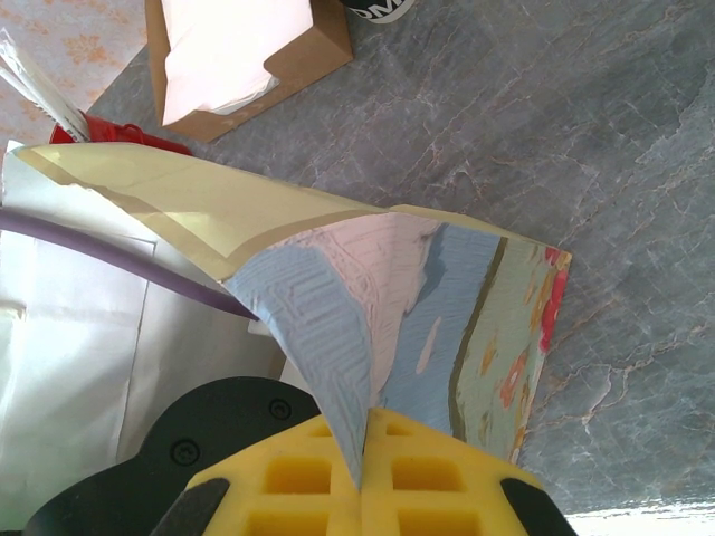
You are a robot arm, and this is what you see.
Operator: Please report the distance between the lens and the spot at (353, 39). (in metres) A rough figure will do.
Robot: 0.39 m
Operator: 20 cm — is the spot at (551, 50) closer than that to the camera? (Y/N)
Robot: N
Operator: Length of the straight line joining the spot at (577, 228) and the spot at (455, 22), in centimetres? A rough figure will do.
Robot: 19 cm
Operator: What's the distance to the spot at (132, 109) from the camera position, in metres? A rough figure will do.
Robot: 0.58 m
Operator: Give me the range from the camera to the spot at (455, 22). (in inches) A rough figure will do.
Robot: 13 in
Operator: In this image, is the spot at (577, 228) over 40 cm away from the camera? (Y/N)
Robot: N
